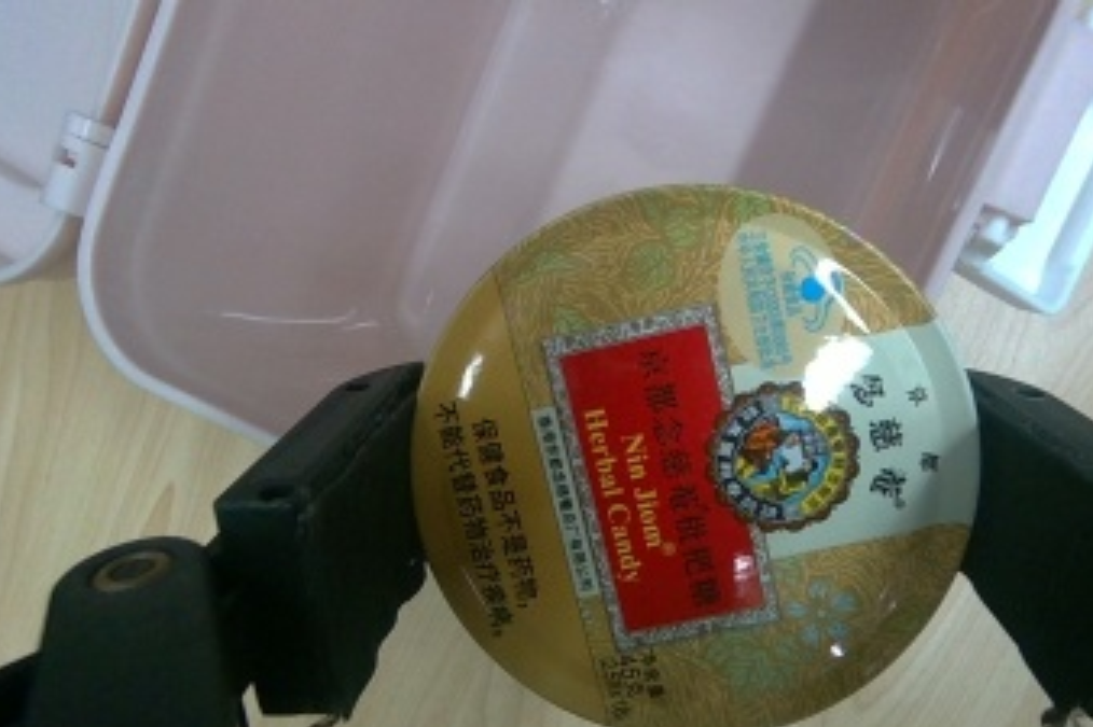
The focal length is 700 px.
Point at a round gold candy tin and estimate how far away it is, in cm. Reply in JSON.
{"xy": [696, 444], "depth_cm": 8.4}
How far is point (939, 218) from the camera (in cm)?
12.2
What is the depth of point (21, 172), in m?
0.18
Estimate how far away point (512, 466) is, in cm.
8.5
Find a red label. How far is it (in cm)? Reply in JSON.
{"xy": [645, 379], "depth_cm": 8.3}
